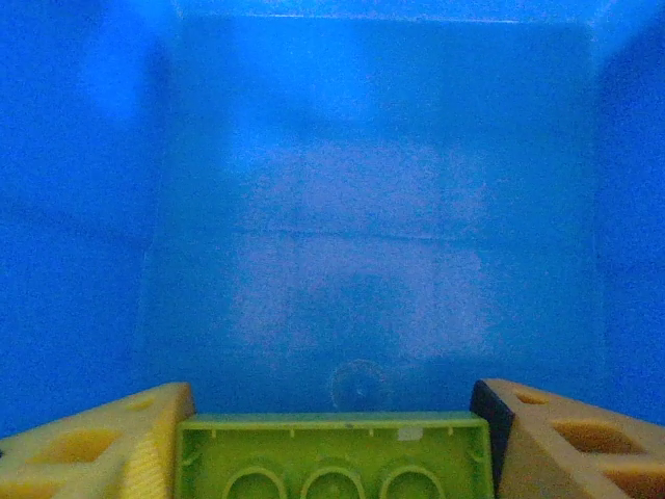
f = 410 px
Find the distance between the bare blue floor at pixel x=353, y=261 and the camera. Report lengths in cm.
11.6
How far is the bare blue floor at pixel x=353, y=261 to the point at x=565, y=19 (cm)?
9.6
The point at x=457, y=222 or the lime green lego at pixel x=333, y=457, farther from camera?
point at x=457, y=222
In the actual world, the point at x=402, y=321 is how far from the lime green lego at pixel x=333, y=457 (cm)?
4.5
